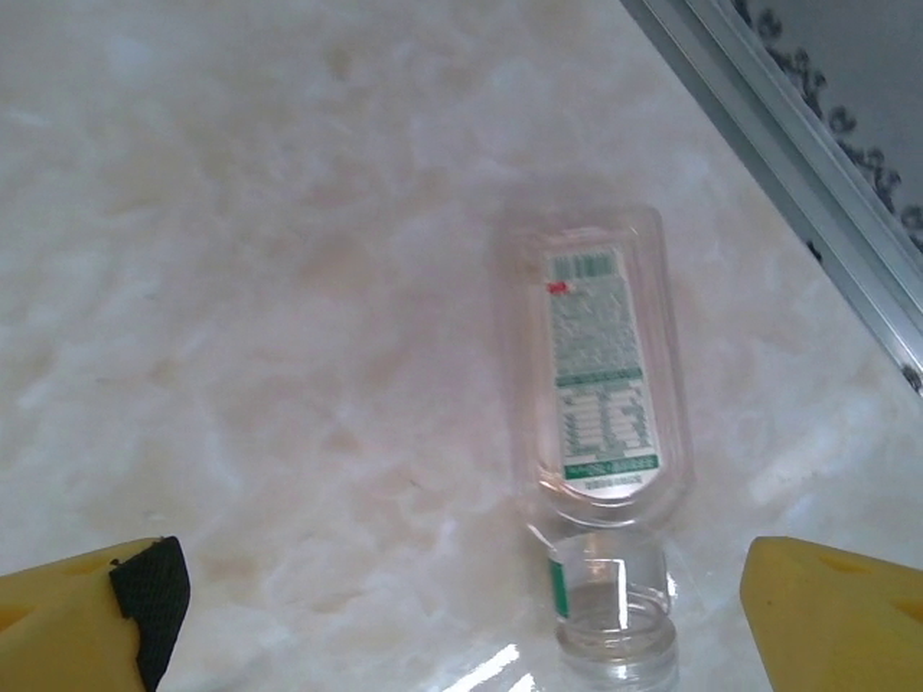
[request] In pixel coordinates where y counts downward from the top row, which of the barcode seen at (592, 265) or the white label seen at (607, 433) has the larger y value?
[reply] the white label
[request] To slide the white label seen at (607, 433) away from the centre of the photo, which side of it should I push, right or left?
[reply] left
